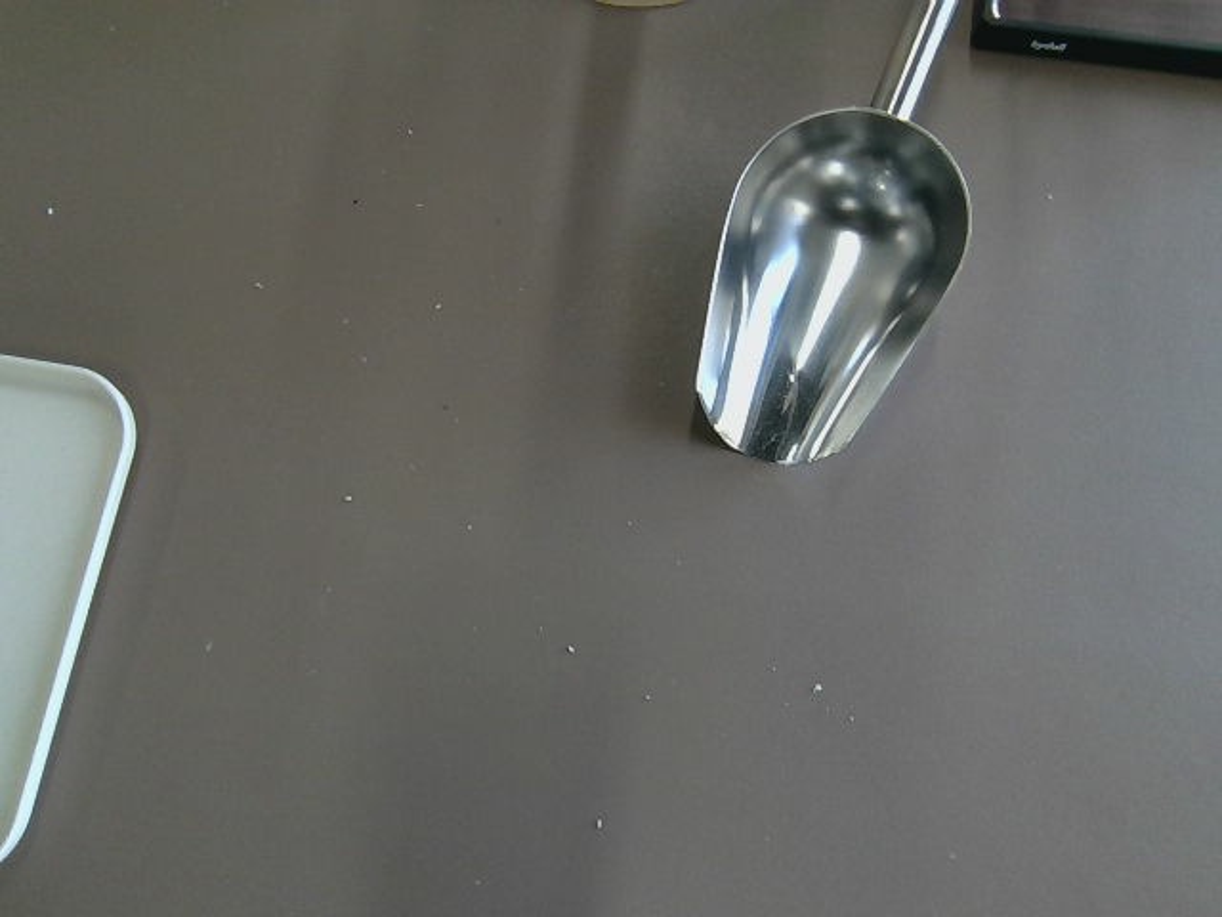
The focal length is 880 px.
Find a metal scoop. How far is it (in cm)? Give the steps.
Position in the image: (825, 308)
Opposite edges: (745, 166), (947, 285)
Span in pixels = sqrt((947 - 745)^2 + (285 - 166)^2) = 234 px
Actual span: about 9.7 cm
Distance = focal length * actual span / span in pixels = 880 * 9.7 / 234 = 36.5 cm
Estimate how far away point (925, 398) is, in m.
0.385
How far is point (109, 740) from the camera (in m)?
0.369
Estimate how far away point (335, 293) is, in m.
0.409
